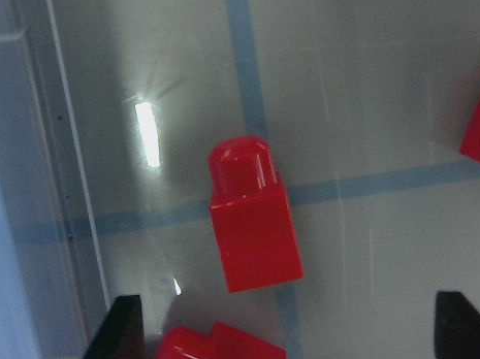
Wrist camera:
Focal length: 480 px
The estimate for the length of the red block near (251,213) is 2 inches.
